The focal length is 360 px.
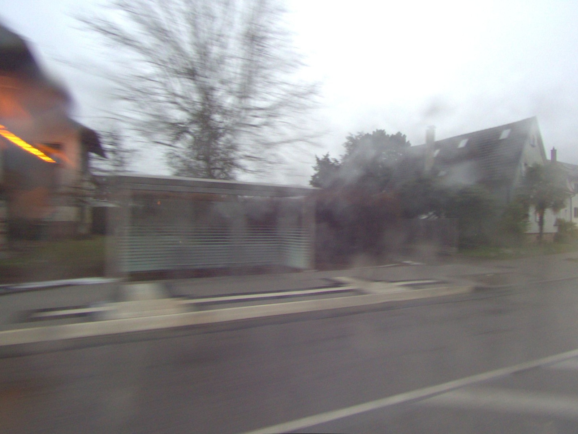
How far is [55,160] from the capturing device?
802 inches

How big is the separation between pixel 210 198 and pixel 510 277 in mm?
9586

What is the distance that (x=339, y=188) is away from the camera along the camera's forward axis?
13581 mm

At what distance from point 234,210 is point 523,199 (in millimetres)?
21311

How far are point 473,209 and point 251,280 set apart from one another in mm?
13680

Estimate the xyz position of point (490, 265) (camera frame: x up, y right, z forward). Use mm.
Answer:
(-1727, 7499, 12803)

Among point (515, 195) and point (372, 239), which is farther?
point (515, 195)

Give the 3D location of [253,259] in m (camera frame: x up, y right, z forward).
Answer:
(-1.13, -0.97, 9.95)

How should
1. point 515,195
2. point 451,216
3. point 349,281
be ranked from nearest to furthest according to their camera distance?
1. point 349,281
2. point 451,216
3. point 515,195

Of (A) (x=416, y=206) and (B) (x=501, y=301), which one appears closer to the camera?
(B) (x=501, y=301)

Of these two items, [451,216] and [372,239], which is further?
[451,216]

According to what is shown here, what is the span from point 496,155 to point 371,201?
56.7ft

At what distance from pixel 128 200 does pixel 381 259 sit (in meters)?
9.73

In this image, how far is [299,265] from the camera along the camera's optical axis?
986cm

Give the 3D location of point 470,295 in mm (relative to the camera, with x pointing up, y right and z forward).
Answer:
(-1888, 4541, 8649)

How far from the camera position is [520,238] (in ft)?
68.7

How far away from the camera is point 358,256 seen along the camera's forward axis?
14.3 meters

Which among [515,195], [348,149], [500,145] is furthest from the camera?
[348,149]

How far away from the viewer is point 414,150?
35.5m

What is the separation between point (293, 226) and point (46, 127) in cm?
1579

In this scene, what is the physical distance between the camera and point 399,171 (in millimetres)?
34795

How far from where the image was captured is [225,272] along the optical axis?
10.7 m

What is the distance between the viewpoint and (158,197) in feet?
33.9
